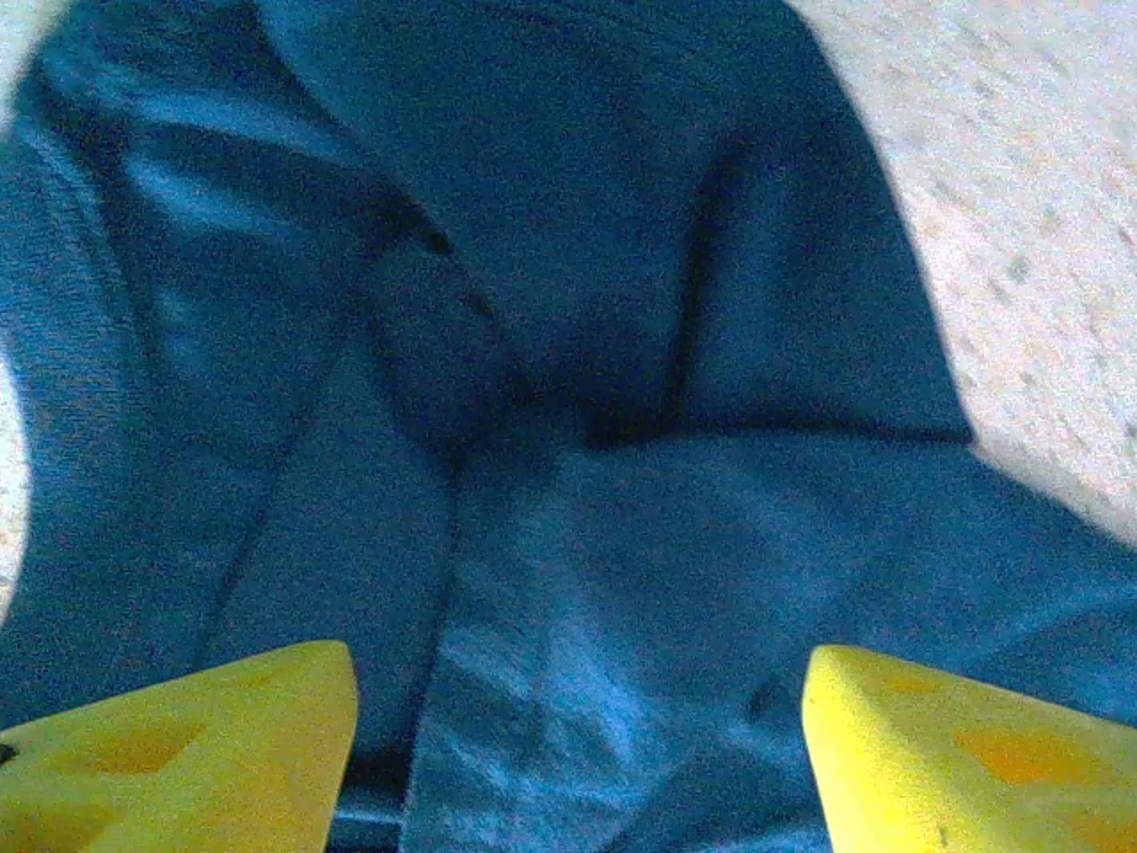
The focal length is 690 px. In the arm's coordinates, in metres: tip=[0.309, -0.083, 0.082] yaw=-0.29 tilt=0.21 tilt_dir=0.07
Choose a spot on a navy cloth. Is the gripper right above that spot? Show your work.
Navy cloth: at (480, 342)
Going straight down, the gripper lands at: (524, 483)
Gap right in the picture ≈ -0.007 m
Gap up in the picture ≈ 0.028 m
Picture right, in the arm's axes = (cos(yaw), sin(yaw)) = (cos(-0.29), sin(-0.29)) = (0.958, -0.286)
Picture up, in the arm's axes = (-sin(yaw), cos(yaw)) = (0.286, 0.958)
Move = gap right × picture right + gap up × picture up = -0.007 × (0.958, -0.286) + 0.028 × (0.286, 0.958) = (0.001, 0.029) m
New position = tip + move = (0.309, -0.083) + (0.001, 0.029) = (0.310, -0.054) m
Distance to move = √(0.001² + 0.029²) = 0.029 m
Lined up (within 0.02 m)? 0.029 ≥ 0.02, so no
